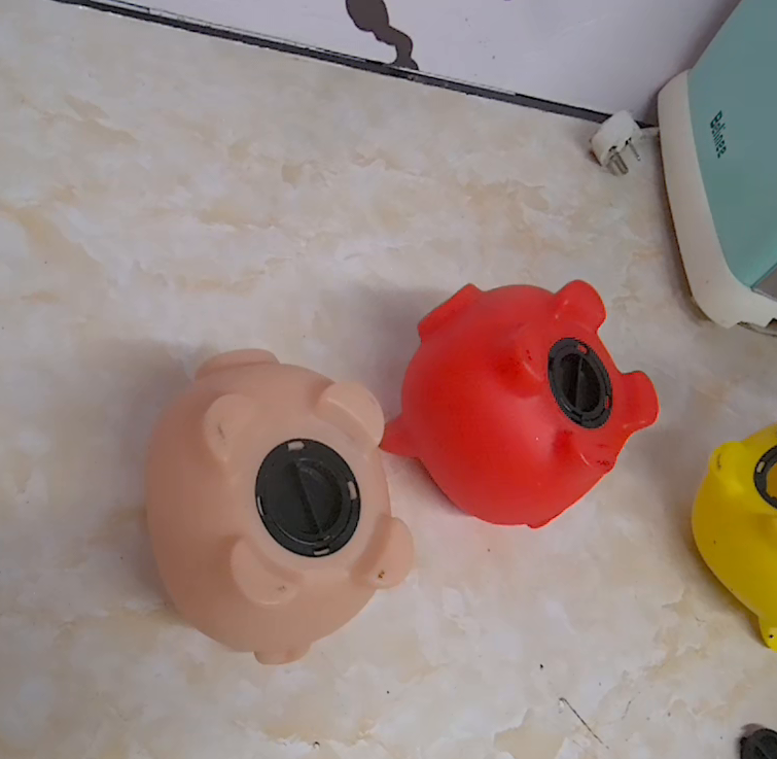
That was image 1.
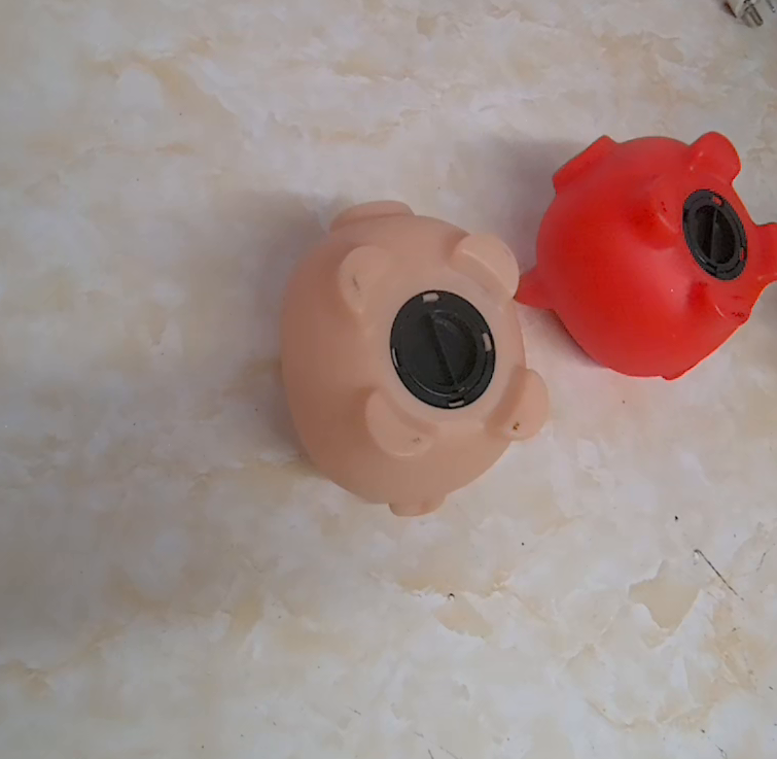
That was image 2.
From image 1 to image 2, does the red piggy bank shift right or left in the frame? right
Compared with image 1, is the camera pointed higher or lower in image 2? lower
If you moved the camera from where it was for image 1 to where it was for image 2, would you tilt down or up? down
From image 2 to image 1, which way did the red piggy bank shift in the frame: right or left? left
